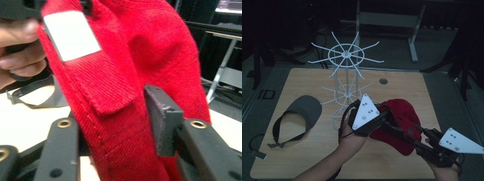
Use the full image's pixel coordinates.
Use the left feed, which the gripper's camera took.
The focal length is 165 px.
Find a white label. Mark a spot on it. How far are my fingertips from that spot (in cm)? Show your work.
Where the fingertips would meet: at (118, 100), depth ≈ 11.2 cm
White label: at (71, 35), depth ≈ 10.3 cm
Ahead = object depth - fingertip depth = 10.3 - 11.2 = -0.9 cm
Right of the fingertips ≈ -3.0 cm
Down from the fingertips ≈ -4.1 cm
Straight-line distance = √(ahead² + right² + down²) = √((-0.9)² + (-3.0)² + (-4.1)²) = 5.2 cm
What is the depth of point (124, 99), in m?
0.096
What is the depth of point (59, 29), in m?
0.103
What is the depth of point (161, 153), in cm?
8.0
